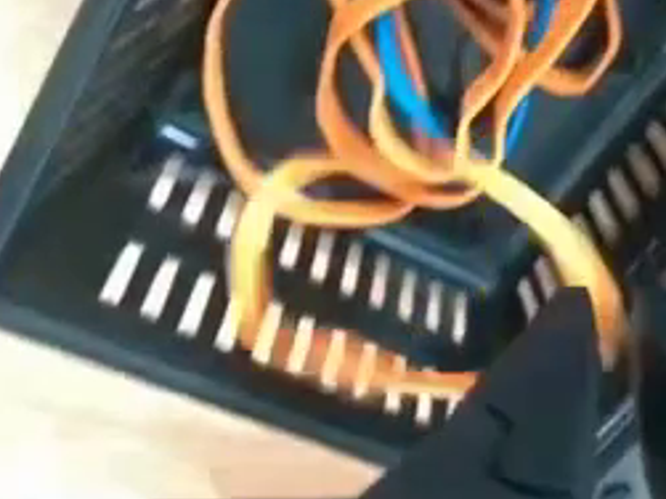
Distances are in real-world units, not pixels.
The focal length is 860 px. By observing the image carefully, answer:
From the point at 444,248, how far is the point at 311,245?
1.21 inches

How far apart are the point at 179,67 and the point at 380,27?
45 millimetres

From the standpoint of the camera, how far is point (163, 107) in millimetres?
187

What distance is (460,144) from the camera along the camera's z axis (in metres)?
0.17

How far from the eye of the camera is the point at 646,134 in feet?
0.56

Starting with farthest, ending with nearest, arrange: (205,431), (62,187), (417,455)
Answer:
1. (205,431)
2. (62,187)
3. (417,455)

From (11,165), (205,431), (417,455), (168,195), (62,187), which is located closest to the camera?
(417,455)

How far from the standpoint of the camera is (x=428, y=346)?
0.607ft

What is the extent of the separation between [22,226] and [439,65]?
79mm

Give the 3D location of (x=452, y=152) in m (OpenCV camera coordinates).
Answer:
(0.024, -0.019, 0.170)

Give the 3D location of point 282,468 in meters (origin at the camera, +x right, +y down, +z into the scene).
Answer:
(-0.012, 0.060, 0.254)

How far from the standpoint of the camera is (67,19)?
0.590ft

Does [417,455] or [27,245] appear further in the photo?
[27,245]

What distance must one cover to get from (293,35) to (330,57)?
0.02 meters

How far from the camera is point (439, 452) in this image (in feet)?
0.22

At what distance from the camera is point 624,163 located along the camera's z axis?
17.5 cm

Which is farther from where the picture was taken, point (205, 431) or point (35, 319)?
point (205, 431)

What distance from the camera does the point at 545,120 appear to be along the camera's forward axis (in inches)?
6.97

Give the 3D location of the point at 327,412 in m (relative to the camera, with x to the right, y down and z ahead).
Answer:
(0.000, 0.030, 0.168)

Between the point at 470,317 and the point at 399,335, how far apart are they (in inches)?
0.78

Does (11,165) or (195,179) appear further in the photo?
(195,179)

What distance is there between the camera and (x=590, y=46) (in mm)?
165

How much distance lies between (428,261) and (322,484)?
8.9cm
